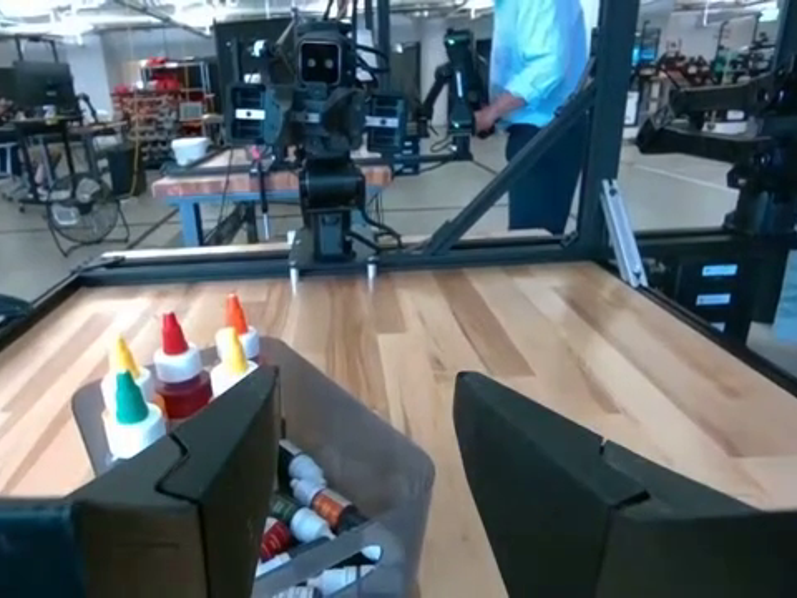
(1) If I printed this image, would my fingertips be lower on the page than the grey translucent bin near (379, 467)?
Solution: no
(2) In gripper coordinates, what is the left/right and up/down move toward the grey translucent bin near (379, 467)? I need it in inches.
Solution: right 0.6 and down 5.0
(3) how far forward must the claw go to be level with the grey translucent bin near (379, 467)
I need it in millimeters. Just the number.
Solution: 145
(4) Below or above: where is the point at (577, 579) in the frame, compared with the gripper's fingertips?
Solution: below
